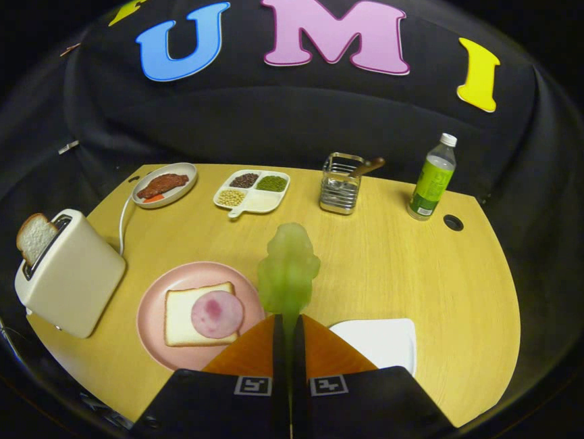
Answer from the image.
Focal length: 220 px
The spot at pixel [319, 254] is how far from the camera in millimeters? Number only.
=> 383
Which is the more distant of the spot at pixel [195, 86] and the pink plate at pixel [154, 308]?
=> spot at pixel [195, 86]
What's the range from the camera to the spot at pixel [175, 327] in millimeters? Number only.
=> 245
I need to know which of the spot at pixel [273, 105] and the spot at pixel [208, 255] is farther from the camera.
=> spot at pixel [273, 105]
